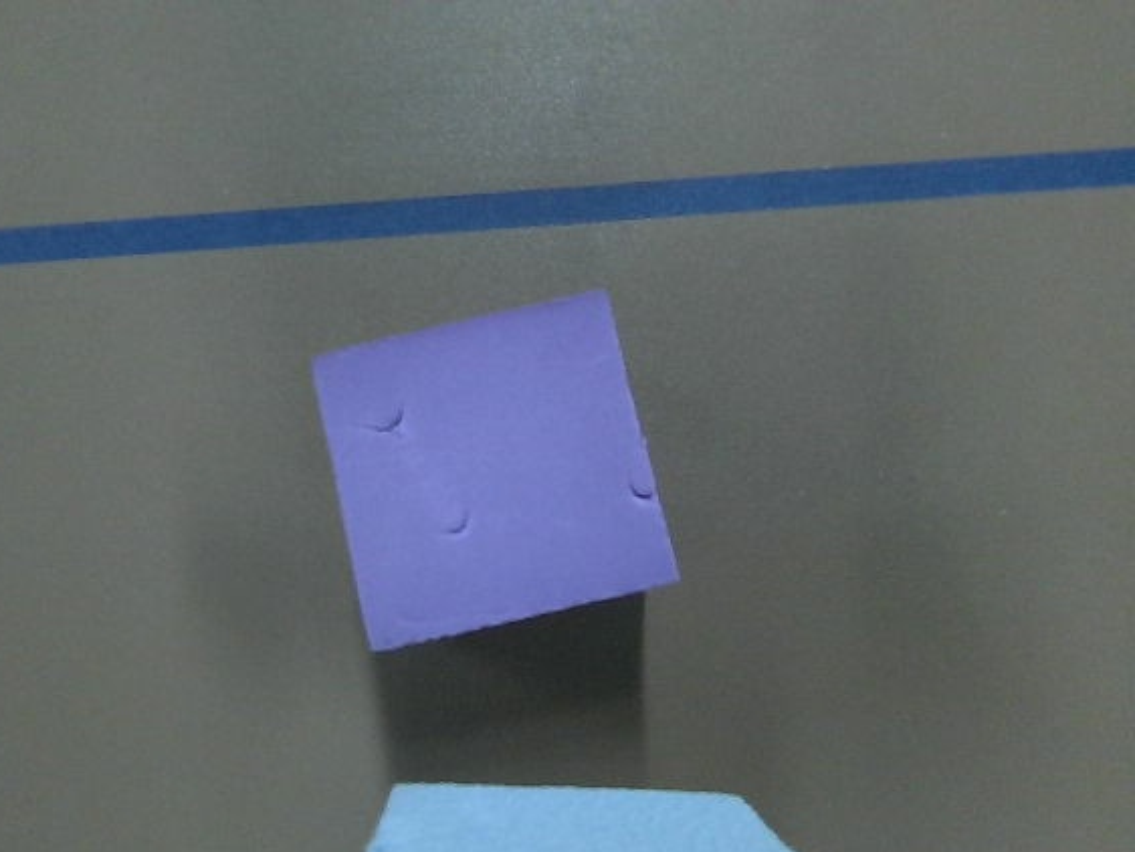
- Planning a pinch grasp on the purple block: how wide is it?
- The purple block is approximately 60 mm in width.
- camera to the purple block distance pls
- The estimated depth of the purple block from the camera is 182 mm.
